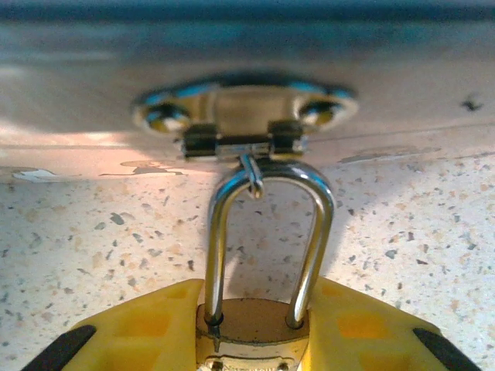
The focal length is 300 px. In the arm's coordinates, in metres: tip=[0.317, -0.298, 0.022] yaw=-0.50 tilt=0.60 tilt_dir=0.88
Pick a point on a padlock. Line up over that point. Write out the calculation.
Padlock: pixel (255, 318)
Spot straight below the gripper: (251, 295)
Gap right in the picture ≈ -0.001 m
Gap up in the picture ≈ -0.003 m
Picture right, in the arm's axes = (cos(yaw), sin(yaw)) = (cos(-0.50), sin(-0.50)) = (0.878, -0.479)
Picture up, in the arm's axes = (-sin(yaw), cos(yaw)) = (0.479, 0.878)
Move = gap right * picture right + gap up * picture up = -0.001 * (0.878, -0.479) + (-0.003) * (0.479, 0.878) = (-0.002, -0.002) m
Target = tip + move = (0.317, -0.298) + (-0.002, -0.002) = (0.315, -0.300) m
Distance to move = sqrt((-0.002)^2 + (-0.002)^2) = 0.003 m
Already lined up (within 0.02 m)? 0.003 < 0.02, so yes
